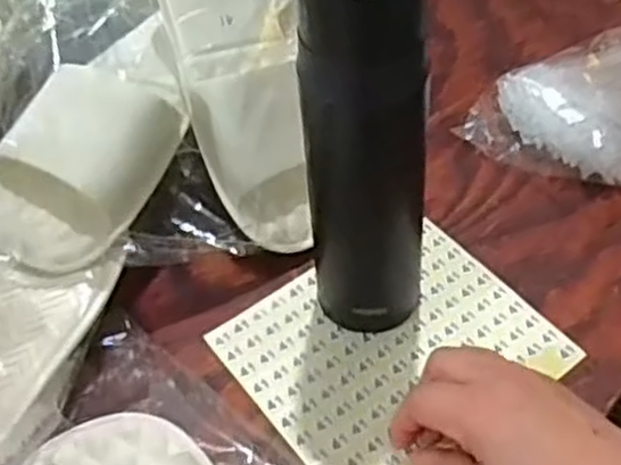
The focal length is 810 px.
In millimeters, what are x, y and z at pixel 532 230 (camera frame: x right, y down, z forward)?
(152, -1, 543)

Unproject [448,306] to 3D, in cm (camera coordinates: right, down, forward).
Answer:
(8.7, 4.6, 50.7)

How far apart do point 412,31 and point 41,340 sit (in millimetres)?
263

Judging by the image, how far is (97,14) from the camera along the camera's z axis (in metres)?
0.618

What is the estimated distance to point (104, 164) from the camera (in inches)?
18.60

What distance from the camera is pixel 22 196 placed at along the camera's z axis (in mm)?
502

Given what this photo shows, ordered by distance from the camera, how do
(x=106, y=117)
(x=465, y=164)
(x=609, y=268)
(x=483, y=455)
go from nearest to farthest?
(x=483, y=455) < (x=106, y=117) < (x=609, y=268) < (x=465, y=164)

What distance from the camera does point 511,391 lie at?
37.6 centimetres

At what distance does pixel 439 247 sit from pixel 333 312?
89mm

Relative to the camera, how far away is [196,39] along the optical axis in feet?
1.803

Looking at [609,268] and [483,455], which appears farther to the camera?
[609,268]

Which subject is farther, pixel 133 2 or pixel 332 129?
pixel 133 2

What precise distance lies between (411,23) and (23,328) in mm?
271

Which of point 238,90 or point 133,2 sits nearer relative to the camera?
point 238,90

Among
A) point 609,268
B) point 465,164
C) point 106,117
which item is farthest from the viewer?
point 465,164

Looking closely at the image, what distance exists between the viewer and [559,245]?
533 mm

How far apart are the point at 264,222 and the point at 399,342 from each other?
0.116m

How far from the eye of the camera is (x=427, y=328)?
0.495m

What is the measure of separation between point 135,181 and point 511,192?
0.257 m

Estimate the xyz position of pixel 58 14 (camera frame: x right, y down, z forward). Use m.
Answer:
(-0.185, -0.161, 0.606)

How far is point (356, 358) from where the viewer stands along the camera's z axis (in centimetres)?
48.7

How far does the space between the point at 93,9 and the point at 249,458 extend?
36.2cm

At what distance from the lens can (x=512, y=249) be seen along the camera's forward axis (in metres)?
0.534
